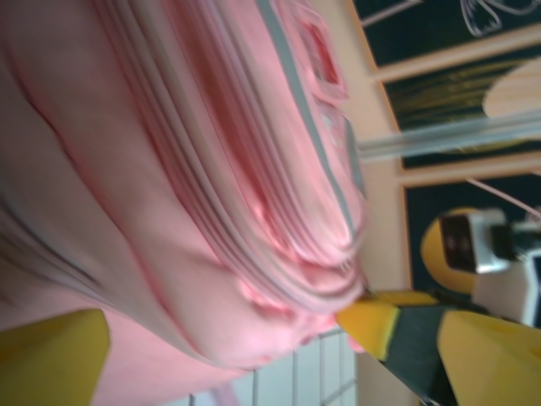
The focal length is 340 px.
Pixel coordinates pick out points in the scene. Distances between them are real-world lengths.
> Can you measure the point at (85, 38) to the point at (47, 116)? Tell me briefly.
About 33 mm.
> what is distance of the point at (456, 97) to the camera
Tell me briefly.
It's about 635 mm away.
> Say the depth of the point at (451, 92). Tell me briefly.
621 mm or so.
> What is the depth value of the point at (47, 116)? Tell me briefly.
I'd say 120 mm.
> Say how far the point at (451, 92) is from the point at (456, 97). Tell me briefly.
Around 23 mm, point to point.
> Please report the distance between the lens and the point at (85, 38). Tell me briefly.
I'd estimate 125 mm.
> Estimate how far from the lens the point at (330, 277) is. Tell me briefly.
166 mm or so.
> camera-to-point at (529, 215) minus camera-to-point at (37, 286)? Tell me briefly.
The point at (529, 215) sits 541 mm further back.
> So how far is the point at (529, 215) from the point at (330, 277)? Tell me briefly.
Estimated: 694 mm.
